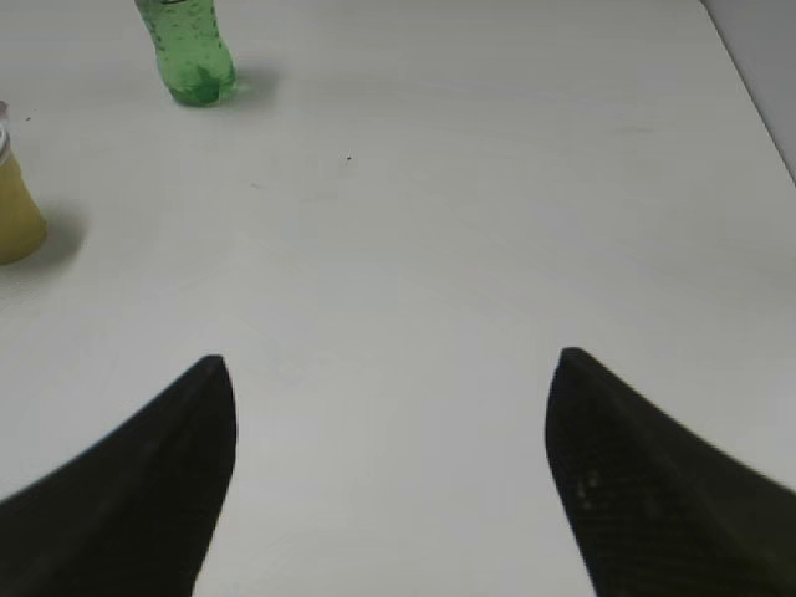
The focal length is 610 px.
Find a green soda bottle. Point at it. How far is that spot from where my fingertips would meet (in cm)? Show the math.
Where the fingertips would meet: at (394, 403), depth ≈ 12.1 cm
Green soda bottle: at (194, 61), depth ≈ 48.1 cm
Ahead = object depth - fingertip depth = 48.1 - 12.1 = 36.0 cm
Right of the fingertips ≈ -16.0 cm
Down from the fingertips ≈ -19.3 cm
Total distance = √(ahead² + right² + down²) = √(36.0² + (-16.0)² + (-19.3)²) = 43.9 cm
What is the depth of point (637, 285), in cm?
39.6
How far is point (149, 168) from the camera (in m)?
0.47
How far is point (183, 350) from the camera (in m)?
0.37
